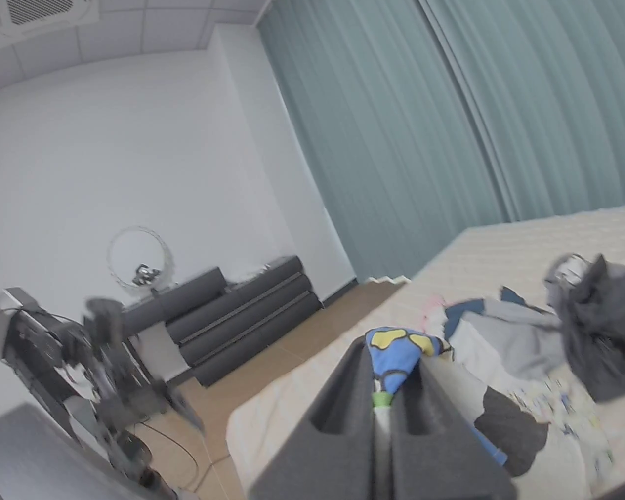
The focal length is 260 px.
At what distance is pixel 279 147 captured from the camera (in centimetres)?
224.8

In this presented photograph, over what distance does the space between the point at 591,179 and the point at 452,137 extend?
2.639 feet

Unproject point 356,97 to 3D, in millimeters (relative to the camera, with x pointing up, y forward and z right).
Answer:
(1092, 1617, 285)

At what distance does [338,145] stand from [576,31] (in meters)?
1.788

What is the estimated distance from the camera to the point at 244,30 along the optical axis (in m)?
2.071

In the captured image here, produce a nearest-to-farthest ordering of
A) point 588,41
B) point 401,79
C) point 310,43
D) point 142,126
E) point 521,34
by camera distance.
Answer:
point 588,41 < point 521,34 < point 401,79 < point 310,43 < point 142,126

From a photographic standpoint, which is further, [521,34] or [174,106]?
[174,106]

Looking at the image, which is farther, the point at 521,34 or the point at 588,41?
the point at 521,34

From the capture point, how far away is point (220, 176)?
7.676ft

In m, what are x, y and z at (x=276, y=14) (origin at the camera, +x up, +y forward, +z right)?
(2.193, 1.849, -0.483)

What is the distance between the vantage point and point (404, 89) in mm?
1301

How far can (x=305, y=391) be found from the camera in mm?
737

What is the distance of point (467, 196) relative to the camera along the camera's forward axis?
1.320 meters

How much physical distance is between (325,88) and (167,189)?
158.3cm

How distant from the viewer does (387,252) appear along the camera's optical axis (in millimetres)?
2116

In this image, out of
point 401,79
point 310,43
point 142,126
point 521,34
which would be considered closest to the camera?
point 521,34

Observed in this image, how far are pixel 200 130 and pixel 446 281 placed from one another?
96.02 inches

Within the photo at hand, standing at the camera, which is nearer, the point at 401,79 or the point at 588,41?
the point at 588,41

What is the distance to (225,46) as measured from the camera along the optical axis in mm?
1979

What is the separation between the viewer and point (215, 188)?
91.04 inches

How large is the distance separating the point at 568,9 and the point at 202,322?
284.6 cm

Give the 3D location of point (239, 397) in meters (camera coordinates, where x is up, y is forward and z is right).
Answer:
(-0.966, 1.613, -0.502)

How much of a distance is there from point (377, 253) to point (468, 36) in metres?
1.784
